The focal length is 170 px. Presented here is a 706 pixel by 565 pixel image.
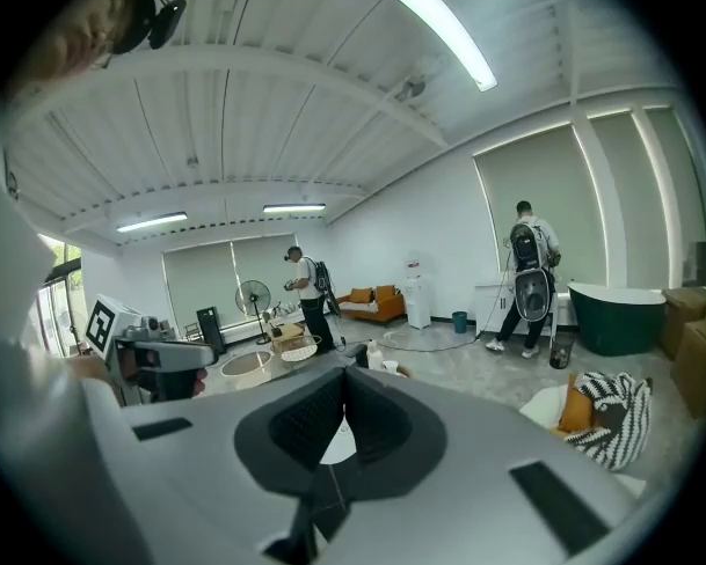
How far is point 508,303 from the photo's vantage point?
1531 mm

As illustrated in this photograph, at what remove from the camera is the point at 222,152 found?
1324 mm

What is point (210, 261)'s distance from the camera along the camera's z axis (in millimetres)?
3097

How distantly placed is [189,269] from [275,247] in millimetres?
1964

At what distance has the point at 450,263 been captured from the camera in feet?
7.820

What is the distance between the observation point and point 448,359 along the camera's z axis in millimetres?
1687

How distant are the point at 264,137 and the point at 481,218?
8.841 feet

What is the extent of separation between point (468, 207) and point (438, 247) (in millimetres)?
709

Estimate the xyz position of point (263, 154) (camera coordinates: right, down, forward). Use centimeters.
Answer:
(-101.7, -148.1, 161.8)

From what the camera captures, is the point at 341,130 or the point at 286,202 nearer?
the point at 341,130

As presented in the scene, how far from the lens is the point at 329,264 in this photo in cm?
455.1

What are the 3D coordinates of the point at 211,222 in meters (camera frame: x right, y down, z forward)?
(-2.835, -1.209, 2.841)

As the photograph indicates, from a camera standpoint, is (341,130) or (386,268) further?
(386,268)

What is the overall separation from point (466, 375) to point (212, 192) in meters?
3.538

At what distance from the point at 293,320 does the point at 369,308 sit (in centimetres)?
188.1

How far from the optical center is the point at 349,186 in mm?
2958

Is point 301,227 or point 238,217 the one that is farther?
point 301,227

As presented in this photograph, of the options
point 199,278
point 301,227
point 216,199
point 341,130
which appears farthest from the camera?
point 301,227

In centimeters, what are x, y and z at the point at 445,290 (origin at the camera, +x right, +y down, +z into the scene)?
(141.7, 11.5, 251.6)

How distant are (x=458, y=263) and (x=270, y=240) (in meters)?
3.811

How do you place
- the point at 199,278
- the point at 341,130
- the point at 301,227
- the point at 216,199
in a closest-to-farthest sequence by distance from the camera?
the point at 341,130 → the point at 216,199 → the point at 199,278 → the point at 301,227

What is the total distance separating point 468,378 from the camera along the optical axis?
1.323 m

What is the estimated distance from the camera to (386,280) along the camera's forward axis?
3.413 m
